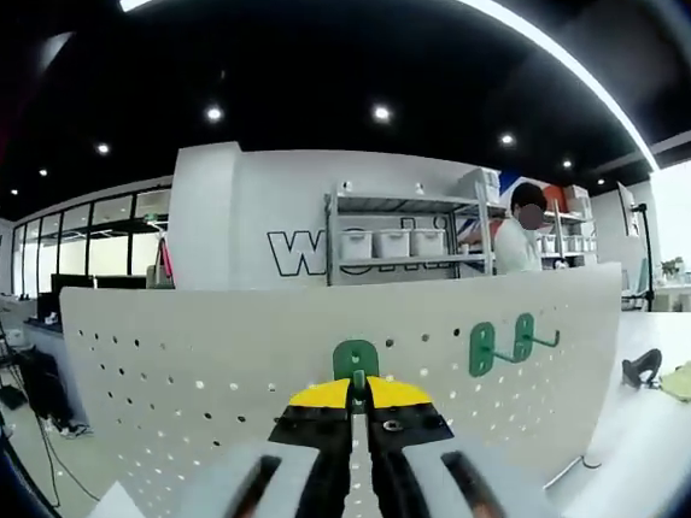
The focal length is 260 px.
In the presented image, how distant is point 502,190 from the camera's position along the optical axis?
3.151 m

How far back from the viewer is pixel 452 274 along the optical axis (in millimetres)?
2785

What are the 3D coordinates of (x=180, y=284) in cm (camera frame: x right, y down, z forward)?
(-156.5, 24.2, 204.1)

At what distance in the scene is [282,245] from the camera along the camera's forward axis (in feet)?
8.293

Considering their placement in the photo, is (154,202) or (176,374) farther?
(154,202)

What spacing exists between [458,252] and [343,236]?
139.3 centimetres

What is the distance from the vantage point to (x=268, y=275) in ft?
8.129

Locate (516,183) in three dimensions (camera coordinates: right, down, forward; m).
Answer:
(2.674, -1.190, 3.217)

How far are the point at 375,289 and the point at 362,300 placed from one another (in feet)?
0.035

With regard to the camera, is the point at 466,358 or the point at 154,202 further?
the point at 154,202

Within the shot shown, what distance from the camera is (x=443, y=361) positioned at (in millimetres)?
161

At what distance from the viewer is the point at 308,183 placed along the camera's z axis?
8.647 feet

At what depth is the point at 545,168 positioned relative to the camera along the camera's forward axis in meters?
3.172

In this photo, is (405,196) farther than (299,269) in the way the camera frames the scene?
No

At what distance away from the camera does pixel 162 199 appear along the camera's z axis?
2.728 m

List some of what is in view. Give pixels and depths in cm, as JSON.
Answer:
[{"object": "white pegboard", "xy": [204, 363], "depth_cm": 13.7}]

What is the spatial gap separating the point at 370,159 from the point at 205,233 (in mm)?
1960

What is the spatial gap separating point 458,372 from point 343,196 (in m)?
1.977
